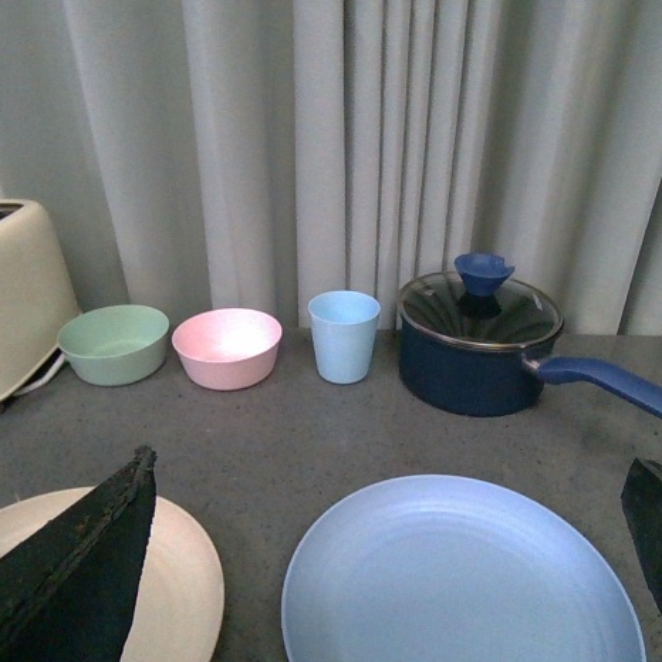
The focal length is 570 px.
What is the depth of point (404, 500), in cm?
44.4
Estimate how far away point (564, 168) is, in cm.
63.4
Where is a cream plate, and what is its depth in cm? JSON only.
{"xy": [175, 583], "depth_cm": 38.0}
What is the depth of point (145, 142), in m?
0.631
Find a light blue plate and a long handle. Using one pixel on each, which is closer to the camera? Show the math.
Light blue plate: at (459, 588), depth ≈ 39.3 cm
Long handle: at (637, 397), depth ≈ 45.4 cm
Depths: 39.3 < 45.4
Closer to the camera: light blue plate
